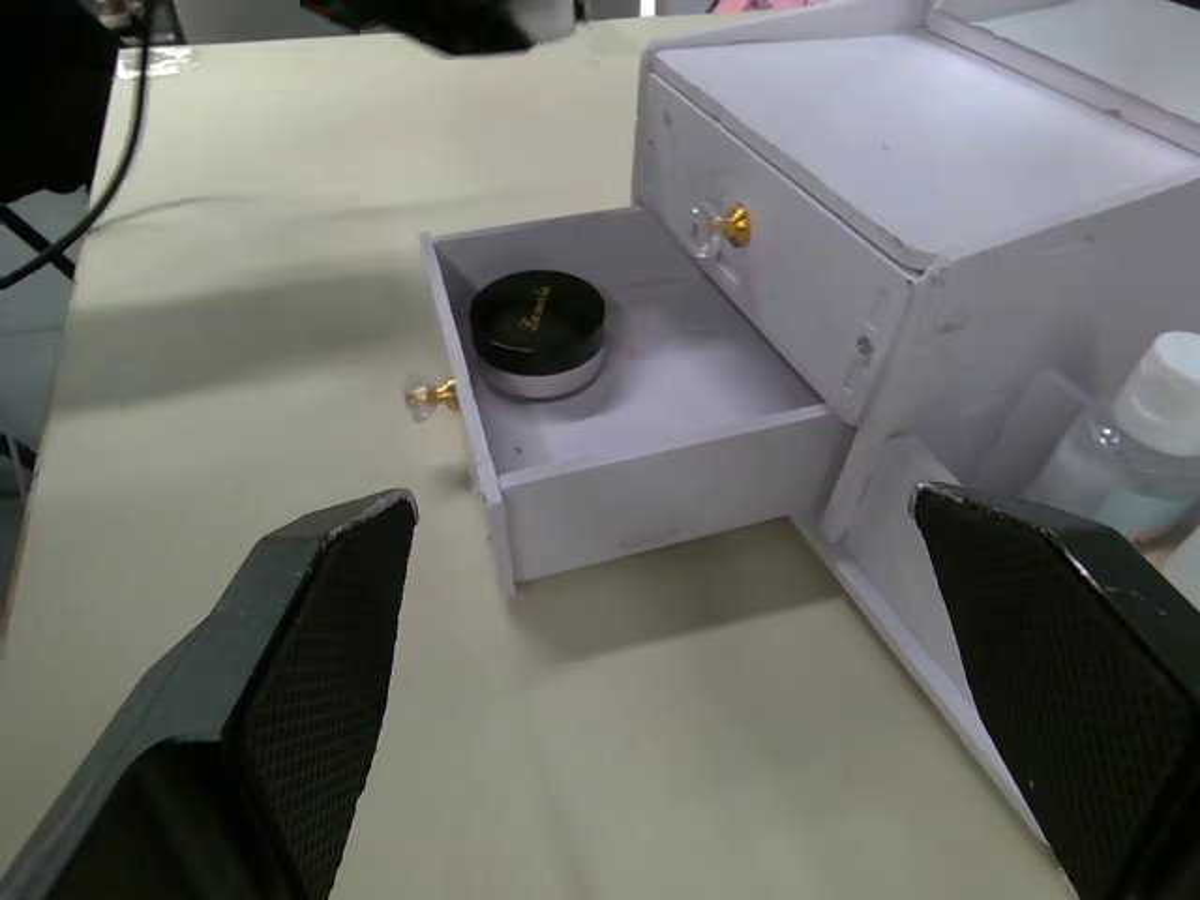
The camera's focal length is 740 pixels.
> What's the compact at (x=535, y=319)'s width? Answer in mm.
roughly 49 mm
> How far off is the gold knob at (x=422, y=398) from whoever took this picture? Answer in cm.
The gold knob at (x=422, y=398) sits about 26.4 cm away.
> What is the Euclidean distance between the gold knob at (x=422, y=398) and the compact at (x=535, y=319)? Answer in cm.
It comes to 5.3 cm.
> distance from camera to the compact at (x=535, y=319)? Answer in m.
Roughly 0.281 m from the viewpoint.
